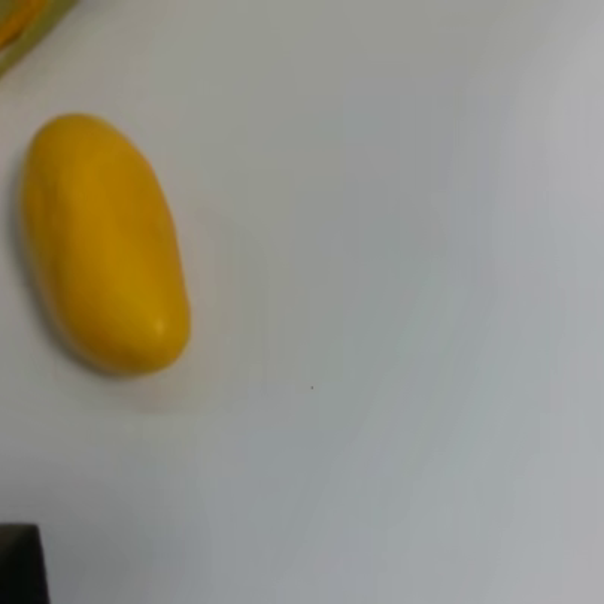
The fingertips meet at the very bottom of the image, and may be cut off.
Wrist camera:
The axial distance from the jaws to the mango near column 102, row 252 is 22.0 centimetres.
I need to move sideways to line up with the mango near column 102, row 252, and the move is 9.0 centimetres to the left.
